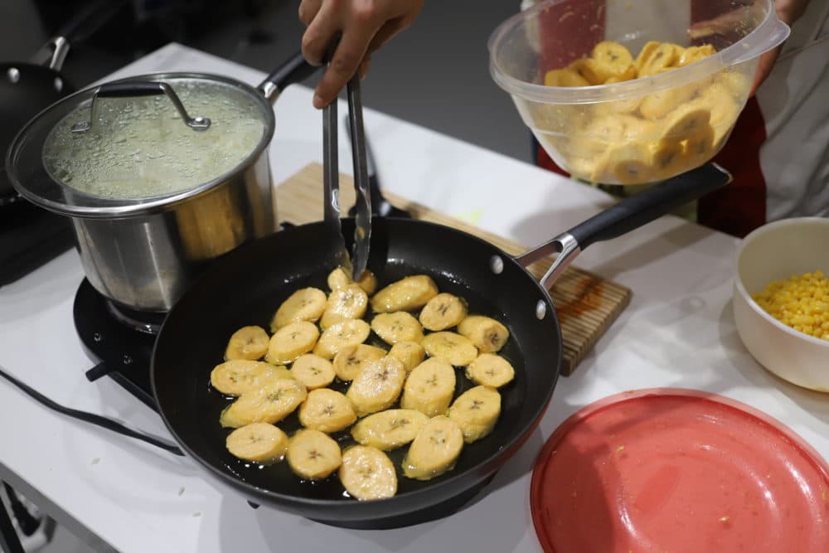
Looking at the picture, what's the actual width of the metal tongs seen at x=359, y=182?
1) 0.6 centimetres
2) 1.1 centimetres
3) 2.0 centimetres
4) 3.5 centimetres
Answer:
4) 3.5 centimetres
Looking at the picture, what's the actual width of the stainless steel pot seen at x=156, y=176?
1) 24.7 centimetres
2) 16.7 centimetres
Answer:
2) 16.7 centimetres
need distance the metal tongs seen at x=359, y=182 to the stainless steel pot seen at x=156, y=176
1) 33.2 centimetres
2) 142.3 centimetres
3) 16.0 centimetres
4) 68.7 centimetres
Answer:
3) 16.0 centimetres
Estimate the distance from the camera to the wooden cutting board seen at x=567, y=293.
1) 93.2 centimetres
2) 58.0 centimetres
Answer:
1) 93.2 centimetres
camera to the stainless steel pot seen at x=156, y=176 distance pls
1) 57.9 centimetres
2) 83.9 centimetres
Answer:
2) 83.9 centimetres
